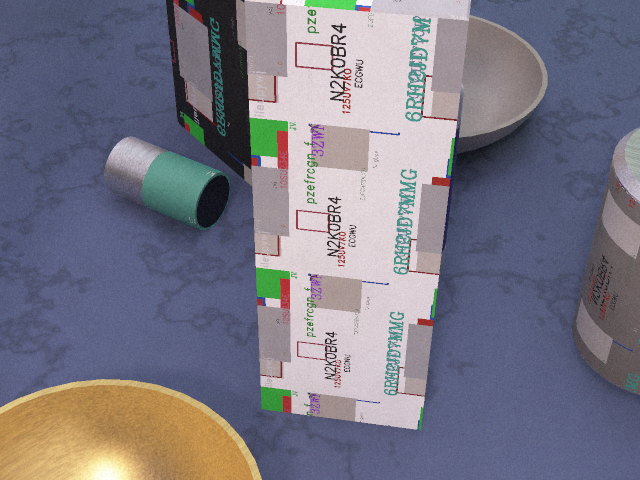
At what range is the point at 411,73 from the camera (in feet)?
1.139

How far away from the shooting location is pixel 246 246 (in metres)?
0.559

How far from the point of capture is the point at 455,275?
54.4 centimetres

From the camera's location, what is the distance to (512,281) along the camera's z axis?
0.541 metres

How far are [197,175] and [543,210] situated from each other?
0.191 metres

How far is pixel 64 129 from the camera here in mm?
636

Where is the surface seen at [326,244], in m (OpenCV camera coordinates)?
(0.002, 0.002, 0.403)

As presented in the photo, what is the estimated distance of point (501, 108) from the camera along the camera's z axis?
641mm

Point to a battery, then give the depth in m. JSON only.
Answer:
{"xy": [167, 182], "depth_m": 0.553}

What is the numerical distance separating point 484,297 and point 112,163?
0.210m

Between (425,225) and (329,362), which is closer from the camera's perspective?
(425,225)

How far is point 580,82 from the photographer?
0.680 m

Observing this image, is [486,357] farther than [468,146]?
No

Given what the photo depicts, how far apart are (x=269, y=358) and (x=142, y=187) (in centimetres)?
15.2

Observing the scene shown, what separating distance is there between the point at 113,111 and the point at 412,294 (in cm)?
30.5

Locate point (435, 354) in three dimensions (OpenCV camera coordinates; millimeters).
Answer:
(55, 55, 503)

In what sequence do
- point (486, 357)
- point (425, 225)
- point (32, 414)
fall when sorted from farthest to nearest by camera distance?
1. point (486, 357)
2. point (32, 414)
3. point (425, 225)

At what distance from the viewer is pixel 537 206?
58.6cm
